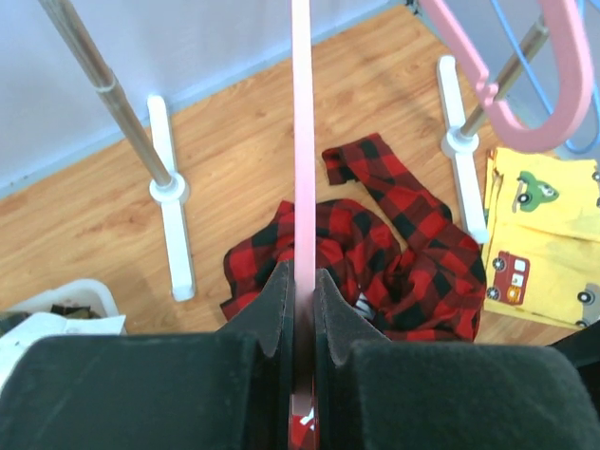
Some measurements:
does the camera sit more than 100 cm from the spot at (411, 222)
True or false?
false
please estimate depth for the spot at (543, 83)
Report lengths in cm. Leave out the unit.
65.0
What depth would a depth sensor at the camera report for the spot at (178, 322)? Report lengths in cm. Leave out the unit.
54.6
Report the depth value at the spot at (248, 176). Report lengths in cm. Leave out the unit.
63.3
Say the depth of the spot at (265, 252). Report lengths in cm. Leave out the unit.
54.6
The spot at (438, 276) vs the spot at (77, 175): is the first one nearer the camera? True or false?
true
